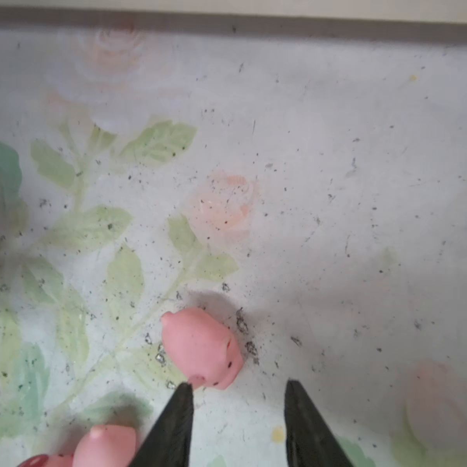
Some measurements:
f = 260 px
<question>Given the gripper's current pointing direction, how far ahead of the fingertips is the lone pig? [millimetres]</question>
<answer>about 37 millimetres</answer>
<question>The lone pig: left or right of the hand?</question>
<answer>left</answer>
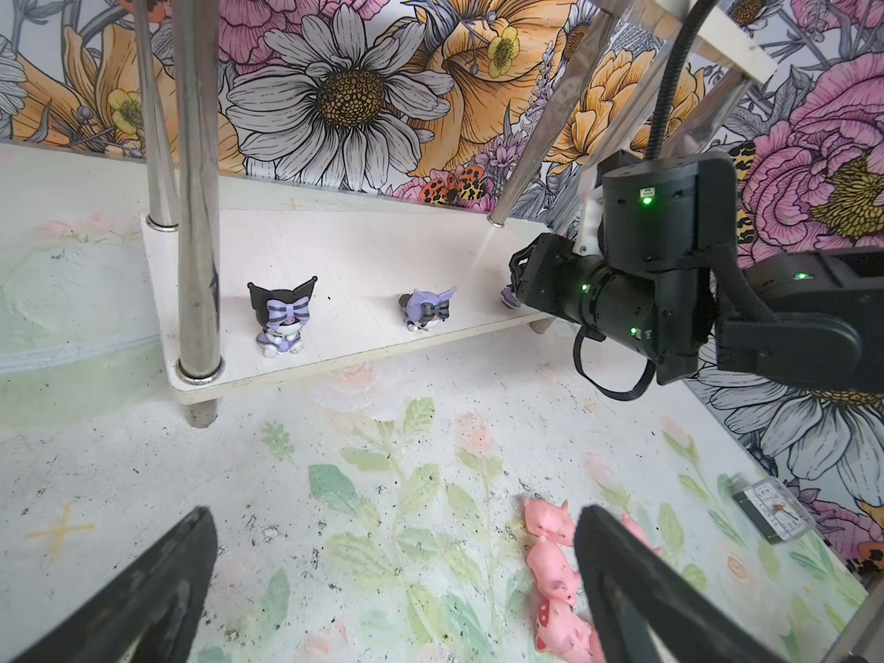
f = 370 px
<question>Given the gripper's current pointing direction, how far ahead of the fingertips is the pigs at x=548, y=551? [millimetres]</question>
<answer>about 135 millimetres</answer>
<question>The pigs at x=548, y=551: left or right of the hand?</question>
<answer>right</answer>
